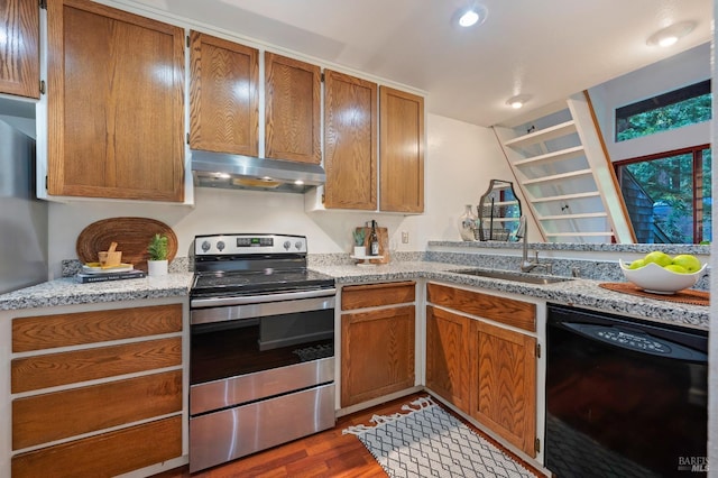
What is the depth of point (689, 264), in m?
1.246
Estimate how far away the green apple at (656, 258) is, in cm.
130.3
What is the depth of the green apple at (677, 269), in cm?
122.2
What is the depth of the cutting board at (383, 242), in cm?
264.3
